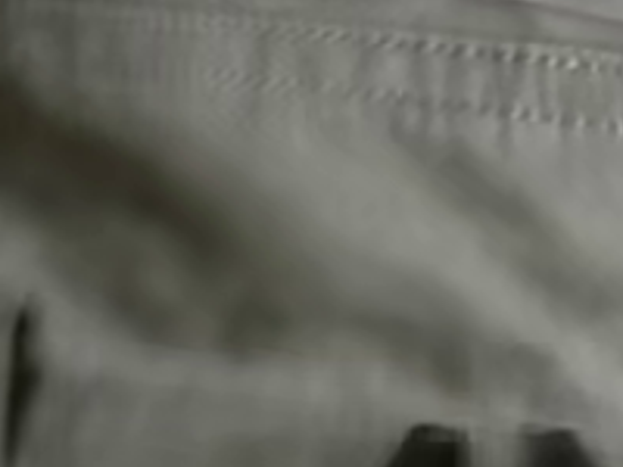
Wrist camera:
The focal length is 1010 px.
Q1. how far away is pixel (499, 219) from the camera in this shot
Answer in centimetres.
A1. 16.3 centimetres

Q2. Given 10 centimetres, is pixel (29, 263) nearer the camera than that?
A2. no

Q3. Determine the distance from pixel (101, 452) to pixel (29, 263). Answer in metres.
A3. 0.039 metres

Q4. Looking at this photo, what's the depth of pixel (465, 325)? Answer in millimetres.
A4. 171 millimetres

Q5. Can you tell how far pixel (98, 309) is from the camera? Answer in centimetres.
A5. 20.7 centimetres

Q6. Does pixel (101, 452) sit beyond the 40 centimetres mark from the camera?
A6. no

